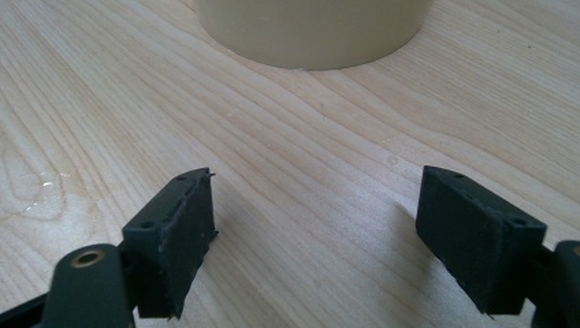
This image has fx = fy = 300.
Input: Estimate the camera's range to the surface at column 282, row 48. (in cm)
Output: The depth is 13.4 centimetres.
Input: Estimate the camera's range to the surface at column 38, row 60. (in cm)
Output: The depth is 14.8 centimetres.
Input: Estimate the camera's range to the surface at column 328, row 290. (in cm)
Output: The depth is 9.5 centimetres.
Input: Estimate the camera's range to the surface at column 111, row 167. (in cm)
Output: The depth is 11.8 centimetres.
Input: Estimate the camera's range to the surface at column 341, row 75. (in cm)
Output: The depth is 14.1 centimetres.
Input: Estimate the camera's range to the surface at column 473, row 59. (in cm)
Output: The depth is 14.6 centimetres.
